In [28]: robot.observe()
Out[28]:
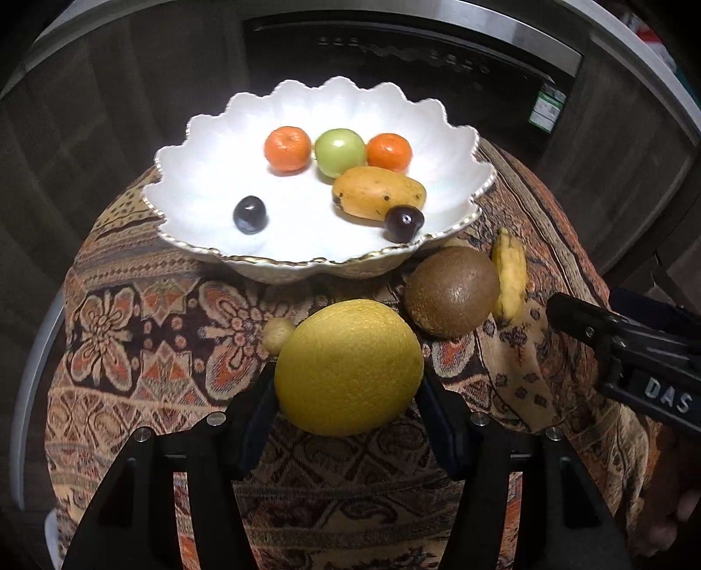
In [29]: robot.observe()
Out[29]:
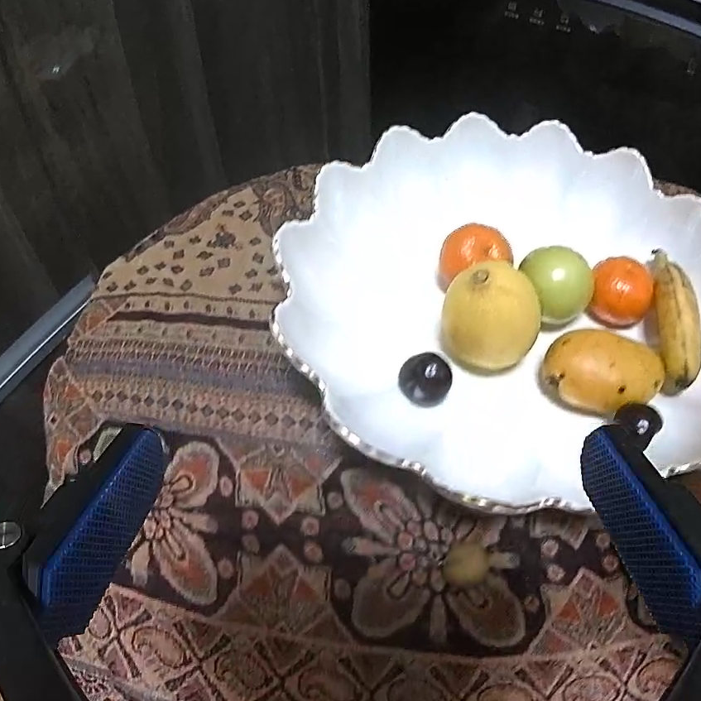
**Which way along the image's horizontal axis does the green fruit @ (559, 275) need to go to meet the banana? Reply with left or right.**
right

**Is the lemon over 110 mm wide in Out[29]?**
nope

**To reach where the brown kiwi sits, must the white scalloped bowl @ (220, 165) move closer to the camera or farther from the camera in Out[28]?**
closer

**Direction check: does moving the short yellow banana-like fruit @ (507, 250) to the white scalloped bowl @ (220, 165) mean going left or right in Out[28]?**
left

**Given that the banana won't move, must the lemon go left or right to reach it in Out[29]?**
right

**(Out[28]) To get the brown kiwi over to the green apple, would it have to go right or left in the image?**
left

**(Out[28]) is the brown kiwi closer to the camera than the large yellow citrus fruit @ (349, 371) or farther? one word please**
farther

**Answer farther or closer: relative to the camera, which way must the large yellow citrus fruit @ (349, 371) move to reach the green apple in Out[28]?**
farther

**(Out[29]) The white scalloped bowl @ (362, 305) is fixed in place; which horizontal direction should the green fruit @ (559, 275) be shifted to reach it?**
left

